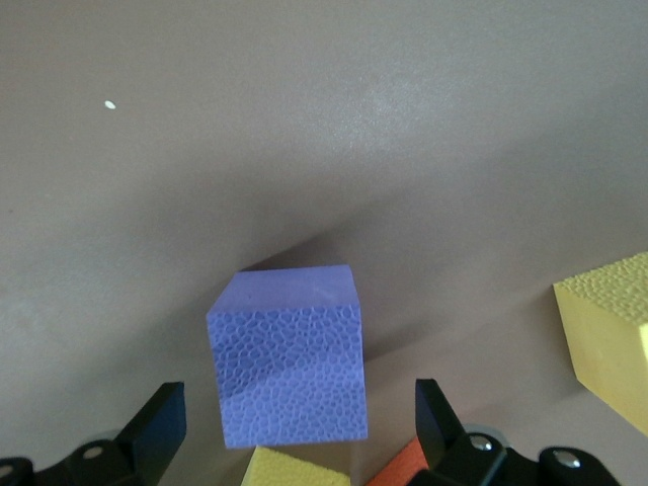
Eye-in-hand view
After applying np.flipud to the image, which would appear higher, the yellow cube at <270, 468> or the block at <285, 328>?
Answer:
the yellow cube
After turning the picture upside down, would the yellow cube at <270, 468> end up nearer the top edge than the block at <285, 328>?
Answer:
yes
